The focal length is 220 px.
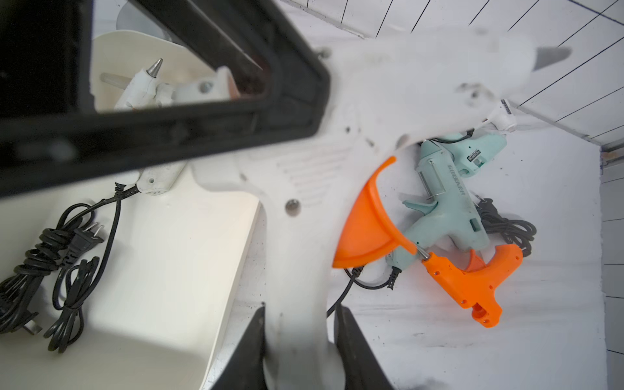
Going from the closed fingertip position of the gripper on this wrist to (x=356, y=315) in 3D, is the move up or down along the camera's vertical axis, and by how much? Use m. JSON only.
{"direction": "down", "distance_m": 0.096}

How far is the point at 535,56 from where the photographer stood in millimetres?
60

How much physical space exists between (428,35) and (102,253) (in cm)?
36.7

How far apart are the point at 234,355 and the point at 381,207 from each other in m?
0.065

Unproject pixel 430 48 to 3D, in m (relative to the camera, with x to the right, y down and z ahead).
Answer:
(0.035, -0.038, 0.060)

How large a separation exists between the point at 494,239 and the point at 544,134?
0.828ft

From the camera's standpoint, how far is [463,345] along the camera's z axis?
0.954 ft

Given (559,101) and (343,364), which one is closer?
(343,364)

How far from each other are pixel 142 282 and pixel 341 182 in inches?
12.12

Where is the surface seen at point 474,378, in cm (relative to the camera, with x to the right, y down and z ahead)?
(22.1, 22.1, 28.1)

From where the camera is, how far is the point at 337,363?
0.075 meters

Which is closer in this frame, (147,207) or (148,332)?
(148,332)

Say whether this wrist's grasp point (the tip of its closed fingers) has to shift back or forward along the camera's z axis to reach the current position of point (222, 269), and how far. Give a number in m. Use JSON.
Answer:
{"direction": "forward", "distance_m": 0.185}

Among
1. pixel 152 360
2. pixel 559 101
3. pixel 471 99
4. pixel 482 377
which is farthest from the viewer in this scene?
pixel 559 101

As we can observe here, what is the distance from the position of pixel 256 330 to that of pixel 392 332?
0.902 feet

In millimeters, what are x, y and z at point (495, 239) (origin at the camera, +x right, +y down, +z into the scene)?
(301, 64, 341)

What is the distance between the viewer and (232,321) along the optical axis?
0.266m

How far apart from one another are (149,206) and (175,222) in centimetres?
4.0

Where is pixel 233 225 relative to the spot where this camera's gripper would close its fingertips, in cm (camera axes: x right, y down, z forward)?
(-9.7, -1.2, 20.2)

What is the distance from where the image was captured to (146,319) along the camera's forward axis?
0.836 feet

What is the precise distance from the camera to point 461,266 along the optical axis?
0.320 metres

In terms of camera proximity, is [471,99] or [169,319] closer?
[471,99]

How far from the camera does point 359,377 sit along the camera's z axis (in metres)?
0.061

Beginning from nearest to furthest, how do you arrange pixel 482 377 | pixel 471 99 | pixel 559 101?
pixel 471 99, pixel 482 377, pixel 559 101

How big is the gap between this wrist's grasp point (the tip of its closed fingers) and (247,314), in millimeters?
208

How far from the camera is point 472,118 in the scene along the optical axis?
6.4 centimetres

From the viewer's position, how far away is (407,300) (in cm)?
29.9
